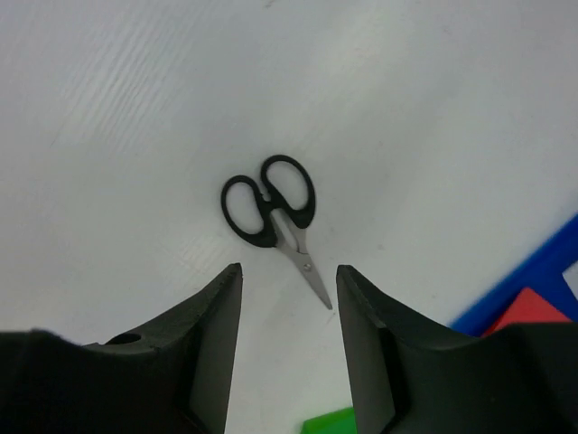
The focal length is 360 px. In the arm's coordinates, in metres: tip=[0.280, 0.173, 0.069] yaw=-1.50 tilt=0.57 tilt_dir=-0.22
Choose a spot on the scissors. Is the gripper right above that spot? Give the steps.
Scissors: at (275, 218)
Spot straight below the gripper: (266, 218)
Error right in the picture: about 0.006 m
Error up in the picture: about 0.000 m
Picture right, in the arm's axes = (cos(yaw), sin(yaw)) = (cos(-1.50), sin(-1.50)) = (0.071, -0.997)
Picture up, in the arm's axes = (-sin(yaw), cos(yaw)) = (0.997, 0.071)
Move = error right * picture right + error up * picture up = 0.006 * (0.071, -0.997) + 0.000 * (0.997, 0.071) = (0.000, -0.006) m
Target = tip + move = (0.280, 0.173) + (0.000, -0.006) = (0.280, 0.167) m
Distance to move = sqrt(0.000^2 + (-0.006)^2) = 0.006 m
Lined up (within 0.02 m)? 0.006 < 0.02, so yes
